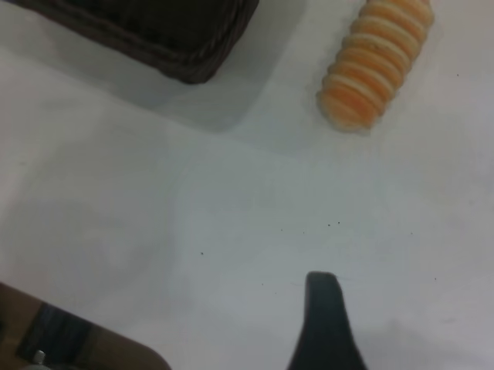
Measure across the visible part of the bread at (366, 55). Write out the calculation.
Actual span ≈ 6.3 cm
Edges: (342, 43), (406, 76)
Span in pixels = √((406 − 342)² + (76 − 43)²) = 72 px
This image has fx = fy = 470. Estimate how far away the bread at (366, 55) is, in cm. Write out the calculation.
Depth = focal length × actual span ÷ span in pixels = 470 × 6.3 ÷ 72 = 41.1 cm
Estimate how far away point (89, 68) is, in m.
0.470
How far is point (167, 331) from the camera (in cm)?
39.0
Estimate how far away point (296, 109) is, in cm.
43.8
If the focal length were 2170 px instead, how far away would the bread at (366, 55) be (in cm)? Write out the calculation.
Depth = focal length × actual span ÷ span in pixels = 2170 × 6.3 ÷ 72 = 189.9 cm
